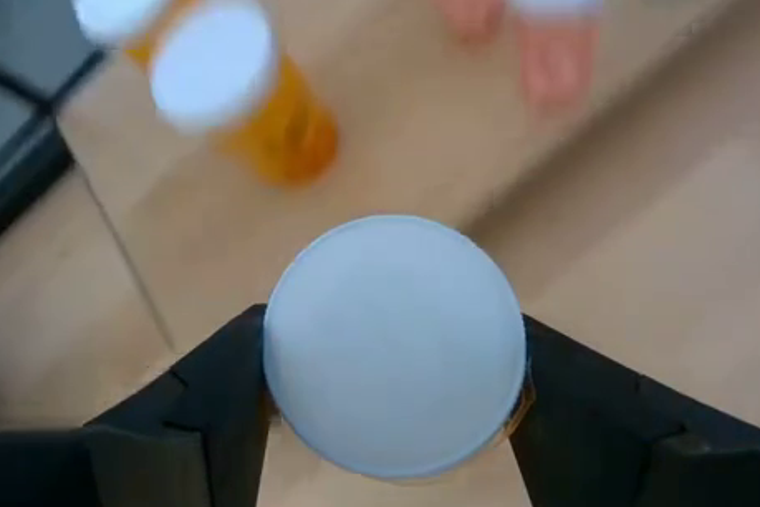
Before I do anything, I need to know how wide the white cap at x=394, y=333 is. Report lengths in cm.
Around 4.3 cm across.
